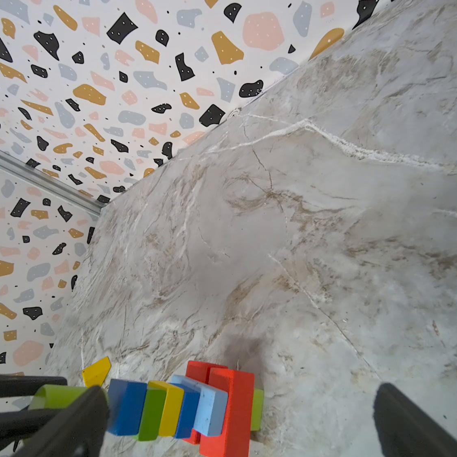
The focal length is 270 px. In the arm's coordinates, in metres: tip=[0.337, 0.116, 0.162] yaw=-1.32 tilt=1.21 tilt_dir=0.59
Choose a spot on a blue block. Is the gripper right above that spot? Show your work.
Blue block: pixel (126, 391)
Where the gripper would land: (381, 422)
Offset right in the image ≈ -0.123 m
Offset up in the image ≈ 0.017 m
Image right, in the arm's axes = (cos(yaw), sin(yaw)) = (cos(-1.32), sin(-1.32)) = (0.248, -0.969)
Image up, in the arm's axes = (-sin(yaw), cos(yaw)) = (0.969, 0.248)
Move = offset right × image right + offset up × image up = -0.123 × (0.248, -0.969) + 0.017 × (0.969, 0.248) = (-0.014, 0.123) m
New position = tip + move = (0.337, 0.116) + (-0.014, 0.123) = (0.323, 0.239) m
Length of the move = √((-0.014)² + 0.123²) = 0.124 m
Lined up (within 0.02 m)? 0.124 ≥ 0.02, so no
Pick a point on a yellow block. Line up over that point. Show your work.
Yellow block: pixel (175, 393)
Where the gripper would land: (381, 422)
Offset right in the image ≈ -0.119 m
Offset up in the image ≈ 0.020 m
Image right, in the arm's axes = (cos(yaw), sin(yaw)) = (cos(-1.32), sin(-1.32)) = (0.248, -0.969)
Image up, in the arm's axes = (-sin(yaw), cos(yaw)) = (0.969, 0.248)
Move = offset right × image right + offset up × image up = -0.119 × (0.248, -0.969) + 0.020 × (0.969, 0.248) = (-0.010, 0.120) m
New position = tip + move = (0.337, 0.116) + (-0.010, 0.120) = (0.327, 0.236) m
Length of the move = √((-0.010)² + 0.120²) = 0.120 m
Lined up already (within 0.02 m)? 0.120 ≥ 0.02, so no
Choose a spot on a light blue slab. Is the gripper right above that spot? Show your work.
Light blue slab: pixel (213, 401)
Where the gripper would land: (381, 422)
Offset right in the image ≈ -0.102 m
Offset up in the image ≈ 0.015 m
Image right, in the arm's axes = (cos(yaw), sin(yaw)) = (cos(-1.32), sin(-1.32)) = (0.248, -0.969)
Image up, in the arm's axes = (-sin(yaw), cos(yaw)) = (0.969, 0.248)
Move = offset right × image right + offset up × image up = -0.102 × (0.248, -0.969) + 0.015 × (0.969, 0.248) = (-0.011, 0.103) m
New position = tip + move = (0.337, 0.116) + (-0.011, 0.103) = (0.326, 0.219) m
Length of the move = √((-0.011)² + 0.103²) = 0.104 m
Lined up (within 0.02 m)? 0.104 ≥ 0.02, so no
